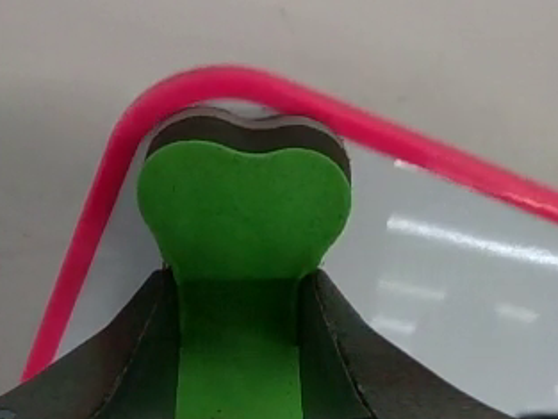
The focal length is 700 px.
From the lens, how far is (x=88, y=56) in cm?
30.6

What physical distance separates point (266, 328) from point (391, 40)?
25.8cm

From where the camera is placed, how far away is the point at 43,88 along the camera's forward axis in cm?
29.8

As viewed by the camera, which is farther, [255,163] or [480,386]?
[480,386]

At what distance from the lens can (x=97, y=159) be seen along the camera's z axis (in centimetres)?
30.4

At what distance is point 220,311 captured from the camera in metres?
0.14

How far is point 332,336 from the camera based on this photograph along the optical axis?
4.15 inches

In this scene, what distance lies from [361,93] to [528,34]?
11.9 centimetres

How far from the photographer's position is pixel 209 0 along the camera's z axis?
0.33m

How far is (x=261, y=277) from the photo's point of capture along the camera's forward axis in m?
0.14

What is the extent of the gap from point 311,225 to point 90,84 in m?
0.20

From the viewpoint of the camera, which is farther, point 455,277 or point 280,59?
point 280,59

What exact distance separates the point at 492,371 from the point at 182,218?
0.10 meters

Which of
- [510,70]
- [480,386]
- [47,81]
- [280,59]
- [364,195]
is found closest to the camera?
[364,195]

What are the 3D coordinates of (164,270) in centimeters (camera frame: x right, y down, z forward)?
(-2.3, 1.2, 14.0)

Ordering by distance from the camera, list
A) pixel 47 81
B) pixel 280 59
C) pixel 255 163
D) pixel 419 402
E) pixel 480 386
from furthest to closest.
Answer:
pixel 280 59 > pixel 47 81 > pixel 480 386 > pixel 255 163 > pixel 419 402

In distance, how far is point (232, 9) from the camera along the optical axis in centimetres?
33.5

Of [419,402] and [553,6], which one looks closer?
[419,402]

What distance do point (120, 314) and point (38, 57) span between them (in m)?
0.22

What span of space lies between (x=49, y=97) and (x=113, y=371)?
9.18 inches

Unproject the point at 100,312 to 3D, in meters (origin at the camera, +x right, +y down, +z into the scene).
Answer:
(-0.042, 0.024, 0.161)

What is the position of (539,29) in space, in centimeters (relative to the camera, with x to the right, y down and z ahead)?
(15.0, -10.4, 40.7)

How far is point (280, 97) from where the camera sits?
0.14 meters
